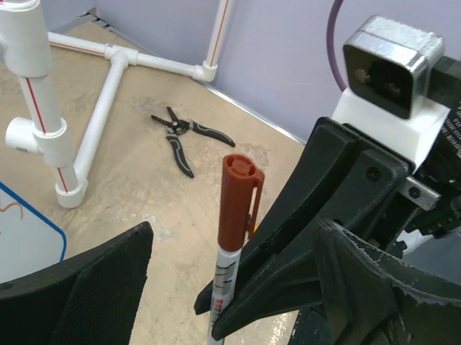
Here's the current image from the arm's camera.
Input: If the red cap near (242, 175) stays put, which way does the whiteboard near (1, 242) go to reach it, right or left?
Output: right
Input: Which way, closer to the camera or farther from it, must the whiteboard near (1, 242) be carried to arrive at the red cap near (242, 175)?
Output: closer
